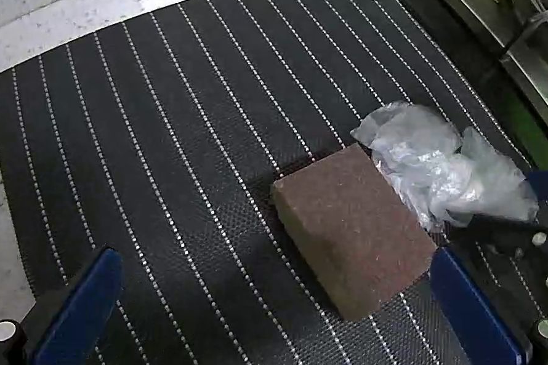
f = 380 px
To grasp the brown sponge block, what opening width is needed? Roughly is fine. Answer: about 5 cm
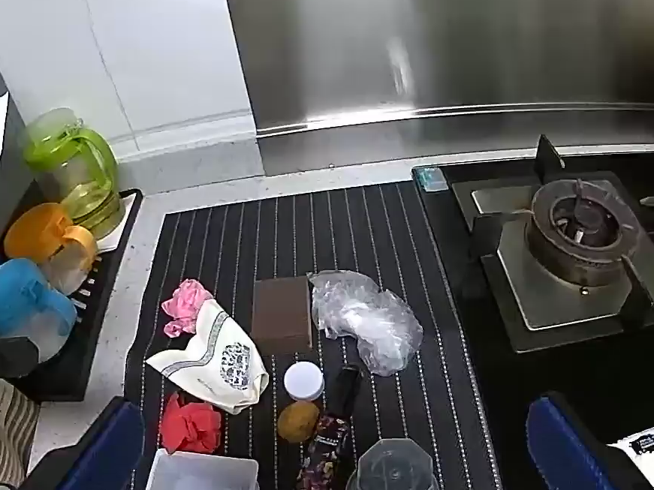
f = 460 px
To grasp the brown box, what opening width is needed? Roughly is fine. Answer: about 5 cm
